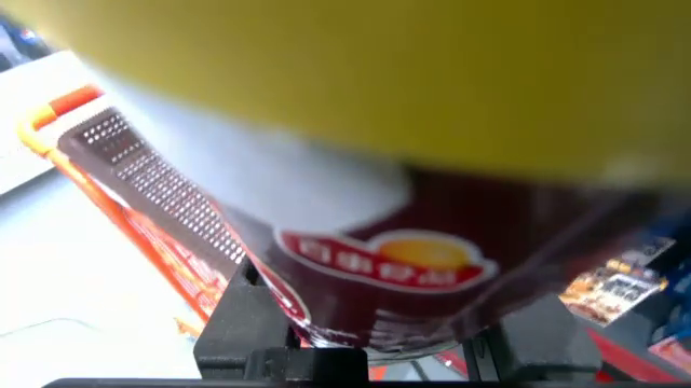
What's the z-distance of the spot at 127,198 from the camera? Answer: 476 mm
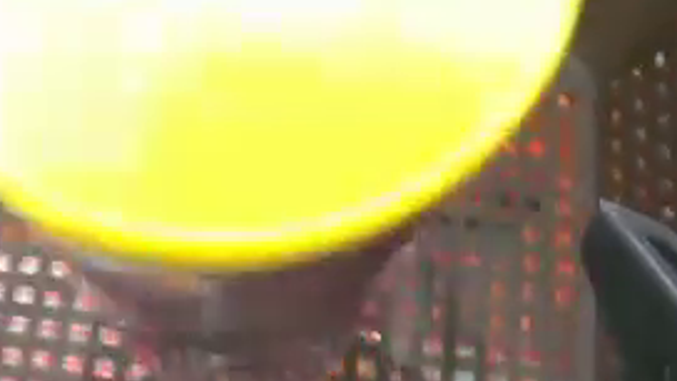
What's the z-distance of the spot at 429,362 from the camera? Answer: 280 mm
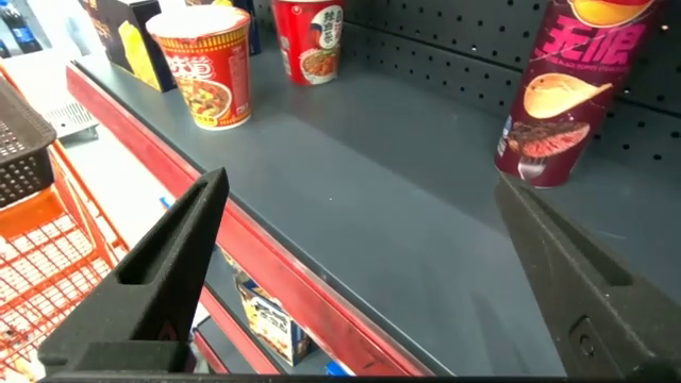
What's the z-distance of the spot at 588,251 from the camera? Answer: 87 mm
